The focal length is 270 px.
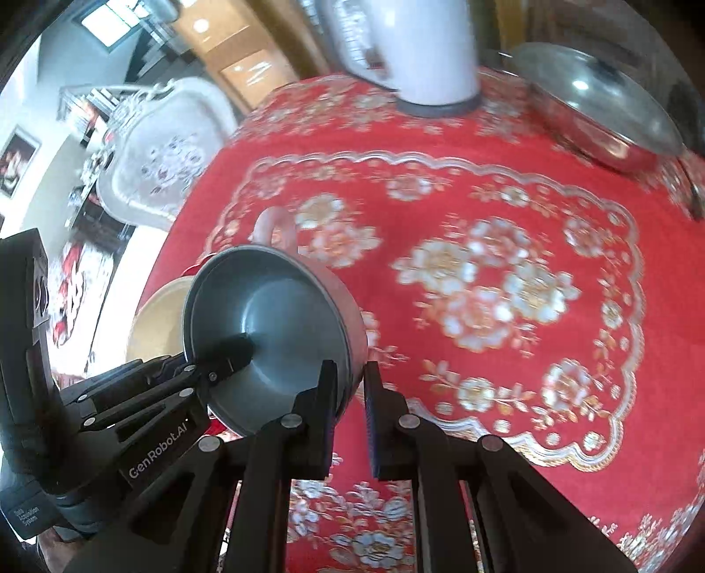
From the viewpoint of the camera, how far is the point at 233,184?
409 millimetres

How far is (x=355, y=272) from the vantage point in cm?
26.6

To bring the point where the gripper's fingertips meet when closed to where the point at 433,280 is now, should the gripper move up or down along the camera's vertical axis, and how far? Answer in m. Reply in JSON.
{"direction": "up", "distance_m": 0.052}

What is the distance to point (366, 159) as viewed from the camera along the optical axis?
12.38 inches

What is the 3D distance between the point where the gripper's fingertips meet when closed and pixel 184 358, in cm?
10.0

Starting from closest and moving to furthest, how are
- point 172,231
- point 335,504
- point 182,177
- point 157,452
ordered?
point 157,452
point 335,504
point 172,231
point 182,177

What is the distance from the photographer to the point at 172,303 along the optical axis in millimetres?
259

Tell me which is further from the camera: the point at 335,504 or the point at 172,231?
the point at 172,231

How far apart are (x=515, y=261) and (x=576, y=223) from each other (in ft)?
0.302

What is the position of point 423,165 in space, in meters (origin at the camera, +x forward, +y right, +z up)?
(0.281, 0.086, 0.155)

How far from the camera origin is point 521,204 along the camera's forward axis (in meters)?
0.225

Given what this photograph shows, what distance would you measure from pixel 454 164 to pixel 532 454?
302 millimetres

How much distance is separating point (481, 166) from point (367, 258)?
0.171 m

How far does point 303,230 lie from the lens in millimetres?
309

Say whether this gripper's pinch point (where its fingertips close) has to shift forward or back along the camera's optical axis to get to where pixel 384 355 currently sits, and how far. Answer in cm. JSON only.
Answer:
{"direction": "forward", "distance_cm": 10.2}

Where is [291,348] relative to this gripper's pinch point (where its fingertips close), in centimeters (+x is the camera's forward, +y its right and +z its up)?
(2.8, -3.6, 0.7)

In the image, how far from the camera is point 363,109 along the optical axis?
1.178ft

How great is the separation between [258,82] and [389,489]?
4.246 feet

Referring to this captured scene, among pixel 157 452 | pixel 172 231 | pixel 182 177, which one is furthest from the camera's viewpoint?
pixel 182 177

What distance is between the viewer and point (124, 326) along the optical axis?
5.682ft

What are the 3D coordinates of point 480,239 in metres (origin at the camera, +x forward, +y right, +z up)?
(0.231, 0.123, 0.055)

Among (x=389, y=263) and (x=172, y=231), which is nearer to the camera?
(x=389, y=263)

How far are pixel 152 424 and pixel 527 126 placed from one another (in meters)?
0.447

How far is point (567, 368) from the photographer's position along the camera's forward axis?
0.550 ft

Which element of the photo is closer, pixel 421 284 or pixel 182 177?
pixel 421 284

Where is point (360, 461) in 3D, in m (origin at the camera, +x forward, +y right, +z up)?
(0.207, 0.010, -0.142)

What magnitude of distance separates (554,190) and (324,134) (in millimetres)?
330
